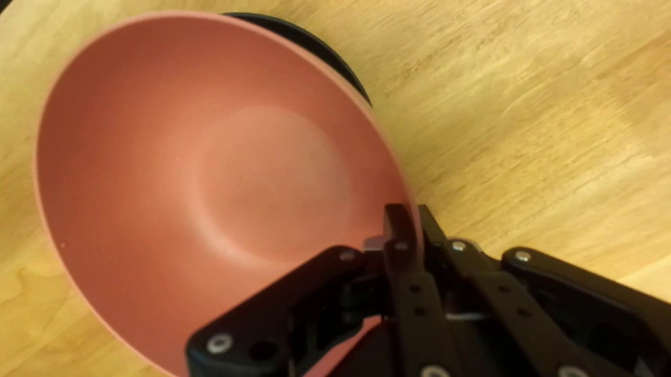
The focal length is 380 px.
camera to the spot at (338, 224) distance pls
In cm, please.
23.4 centimetres
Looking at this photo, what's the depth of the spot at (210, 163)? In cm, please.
23.4 centimetres
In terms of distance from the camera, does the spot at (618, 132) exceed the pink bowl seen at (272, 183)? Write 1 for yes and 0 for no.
1
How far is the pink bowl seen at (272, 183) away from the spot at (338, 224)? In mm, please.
47 millimetres
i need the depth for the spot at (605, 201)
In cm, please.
29.4 centimetres
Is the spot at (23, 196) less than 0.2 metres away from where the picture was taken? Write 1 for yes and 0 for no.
0
